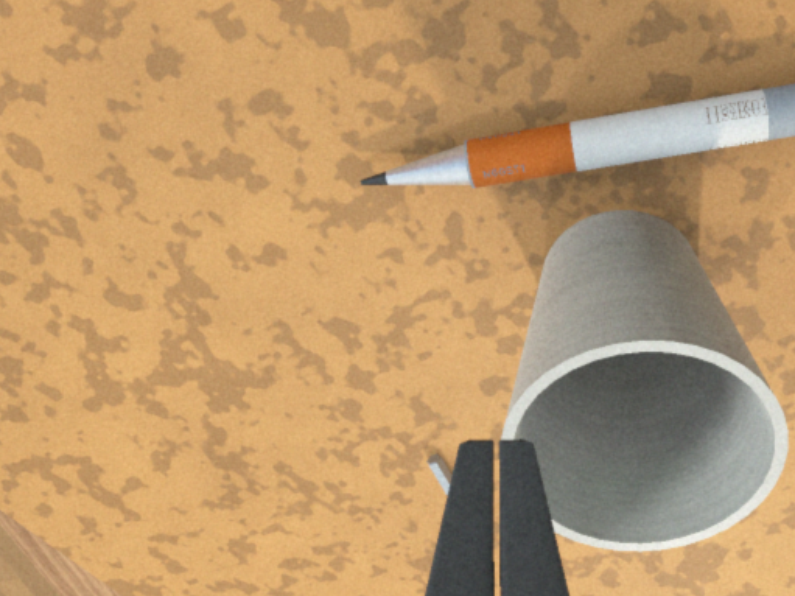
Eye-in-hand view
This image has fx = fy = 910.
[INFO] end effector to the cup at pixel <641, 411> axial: 9cm.
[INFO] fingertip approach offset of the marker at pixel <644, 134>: 13cm.
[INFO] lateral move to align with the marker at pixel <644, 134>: Right by 4cm.
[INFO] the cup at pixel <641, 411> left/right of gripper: Right.
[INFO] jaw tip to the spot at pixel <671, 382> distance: 15cm.
